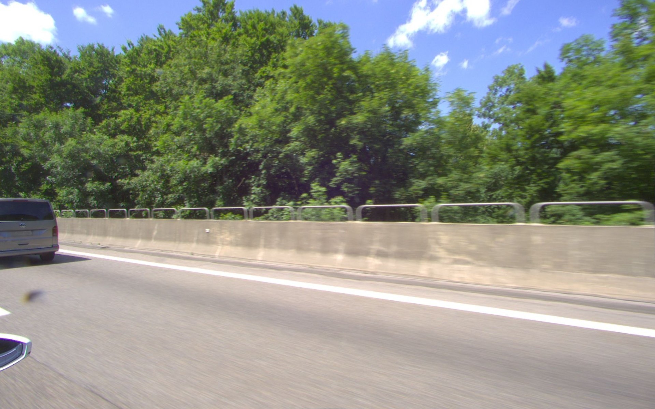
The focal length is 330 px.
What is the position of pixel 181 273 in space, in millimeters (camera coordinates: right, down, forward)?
(-3660, 1500, 8352)

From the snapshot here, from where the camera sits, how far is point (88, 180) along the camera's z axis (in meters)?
28.8

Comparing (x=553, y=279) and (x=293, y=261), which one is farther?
(x=293, y=261)

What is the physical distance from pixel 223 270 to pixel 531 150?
689 inches

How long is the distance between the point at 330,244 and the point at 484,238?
12.0 feet

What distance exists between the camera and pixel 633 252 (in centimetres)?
557

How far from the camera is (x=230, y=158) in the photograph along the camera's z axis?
60.2 feet

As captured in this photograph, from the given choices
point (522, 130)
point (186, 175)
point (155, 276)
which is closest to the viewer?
point (155, 276)

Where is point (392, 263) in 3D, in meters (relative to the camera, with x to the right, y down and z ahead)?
(1.49, 1.16, 7.72)

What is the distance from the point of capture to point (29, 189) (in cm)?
3537

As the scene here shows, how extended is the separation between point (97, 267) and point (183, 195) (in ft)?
48.9

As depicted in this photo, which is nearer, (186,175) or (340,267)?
(340,267)

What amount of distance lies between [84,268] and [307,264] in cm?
625

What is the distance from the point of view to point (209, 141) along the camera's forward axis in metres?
21.6

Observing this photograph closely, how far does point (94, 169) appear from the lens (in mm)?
29547

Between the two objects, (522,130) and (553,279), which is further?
(522,130)

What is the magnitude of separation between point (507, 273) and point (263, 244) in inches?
253

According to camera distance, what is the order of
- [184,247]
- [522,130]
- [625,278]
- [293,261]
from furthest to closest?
[522,130], [184,247], [293,261], [625,278]

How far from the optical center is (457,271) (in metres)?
6.94

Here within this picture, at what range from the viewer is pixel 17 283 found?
24.0 feet

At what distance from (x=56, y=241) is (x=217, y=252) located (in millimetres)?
4670

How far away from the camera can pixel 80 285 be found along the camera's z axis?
699cm

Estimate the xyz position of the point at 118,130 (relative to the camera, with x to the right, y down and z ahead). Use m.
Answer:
(-19.62, -7.20, 31.32)
